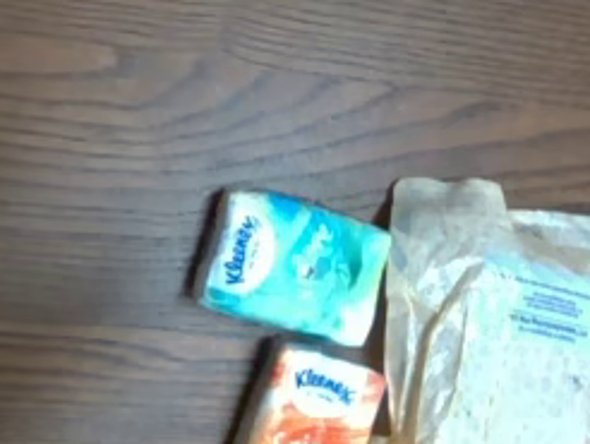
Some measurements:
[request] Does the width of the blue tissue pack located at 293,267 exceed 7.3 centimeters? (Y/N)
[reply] N.
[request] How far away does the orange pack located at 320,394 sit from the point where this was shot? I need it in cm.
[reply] About 33.3 centimeters.
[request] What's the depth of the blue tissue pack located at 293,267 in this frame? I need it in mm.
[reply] About 327 millimeters.
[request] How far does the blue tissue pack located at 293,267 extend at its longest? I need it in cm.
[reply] About 7.4 centimeters.
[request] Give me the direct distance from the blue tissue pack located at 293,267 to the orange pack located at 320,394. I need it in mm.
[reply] About 56 millimeters.
